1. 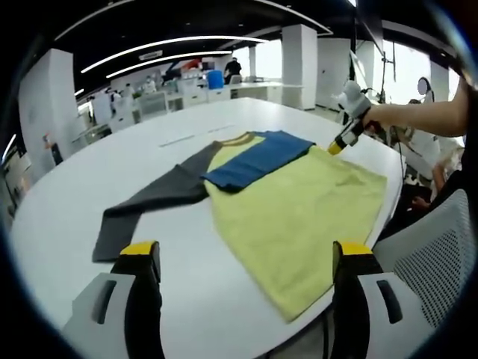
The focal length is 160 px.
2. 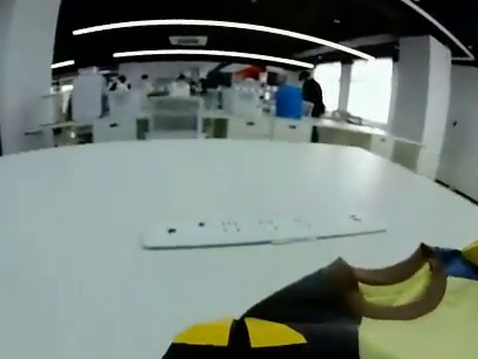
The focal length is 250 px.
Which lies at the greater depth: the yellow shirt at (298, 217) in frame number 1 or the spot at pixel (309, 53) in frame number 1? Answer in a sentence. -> Between the spot at pixel (309, 53) in frame number 1 and the yellow shirt at (298, 217) in frame number 1, the one that lies farther from the camera is the spot at pixel (309, 53) in frame number 1.
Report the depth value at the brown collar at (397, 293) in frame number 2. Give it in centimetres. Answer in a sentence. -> Relative to the camera, the brown collar at (397, 293) in frame number 2 sits at a depth of 16.3 centimetres.
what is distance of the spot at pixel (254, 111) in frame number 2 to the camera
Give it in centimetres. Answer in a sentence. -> From the lens, the spot at pixel (254, 111) in frame number 2 is about 226.4 centimetres away.
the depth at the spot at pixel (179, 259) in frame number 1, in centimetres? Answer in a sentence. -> The spot at pixel (179, 259) in frame number 1 is at a depth of 17.8 centimetres.
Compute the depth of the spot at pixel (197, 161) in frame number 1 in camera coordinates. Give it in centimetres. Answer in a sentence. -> Looking through the camera, the spot at pixel (197, 161) in frame number 1 is about 36.9 centimetres away.
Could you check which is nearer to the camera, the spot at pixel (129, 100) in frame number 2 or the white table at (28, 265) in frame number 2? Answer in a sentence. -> Between the spot at pixel (129, 100) in frame number 2 and the white table at (28, 265) in frame number 2, the one more in the foreground is the white table at (28, 265) in frame number 2.
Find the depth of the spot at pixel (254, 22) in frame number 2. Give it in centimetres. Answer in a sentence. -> The camera's distance to the spot at pixel (254, 22) in frame number 2 comes out to 457.6 centimetres.
